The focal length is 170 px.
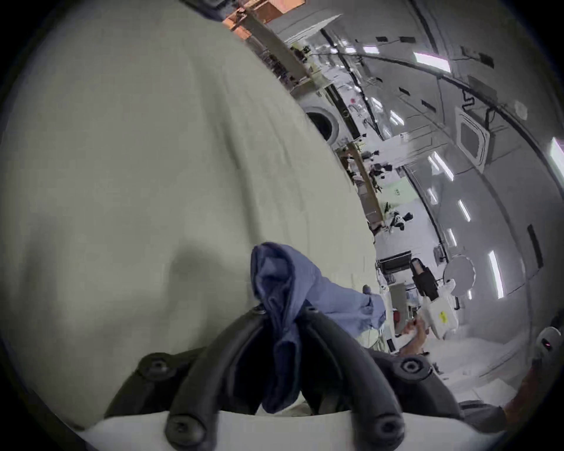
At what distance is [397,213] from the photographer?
3757 millimetres

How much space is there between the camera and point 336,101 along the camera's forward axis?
104.5 centimetres

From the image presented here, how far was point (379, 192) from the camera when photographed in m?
4.458

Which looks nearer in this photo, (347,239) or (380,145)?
(347,239)

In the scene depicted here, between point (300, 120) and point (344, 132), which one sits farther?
point (344, 132)

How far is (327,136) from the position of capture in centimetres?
134.8

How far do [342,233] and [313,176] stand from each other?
0.185m

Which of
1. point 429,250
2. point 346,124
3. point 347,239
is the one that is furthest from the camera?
point 429,250

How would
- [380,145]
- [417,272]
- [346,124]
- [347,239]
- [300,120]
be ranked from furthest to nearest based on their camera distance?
[380,145] → [346,124] → [300,120] → [347,239] → [417,272]

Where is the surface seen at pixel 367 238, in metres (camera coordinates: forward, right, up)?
(0.959, 0.533, -0.081)

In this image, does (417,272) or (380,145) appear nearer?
(417,272)

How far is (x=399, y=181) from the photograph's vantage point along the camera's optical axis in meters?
4.632

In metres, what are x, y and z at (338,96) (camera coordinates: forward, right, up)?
(1.006, 0.443, 1.015)

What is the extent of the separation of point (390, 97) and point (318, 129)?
8.565 metres

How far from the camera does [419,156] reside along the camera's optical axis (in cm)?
509.2

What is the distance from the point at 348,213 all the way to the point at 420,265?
1.229ft

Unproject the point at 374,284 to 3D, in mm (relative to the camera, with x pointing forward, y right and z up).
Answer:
(763, 489, -312)

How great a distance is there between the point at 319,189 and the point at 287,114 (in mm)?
275

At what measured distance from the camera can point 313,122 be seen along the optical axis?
1259 mm

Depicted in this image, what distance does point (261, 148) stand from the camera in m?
0.251

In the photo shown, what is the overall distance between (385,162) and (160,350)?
760.1 cm

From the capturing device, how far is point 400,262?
5.162 meters

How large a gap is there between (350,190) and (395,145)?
6571mm
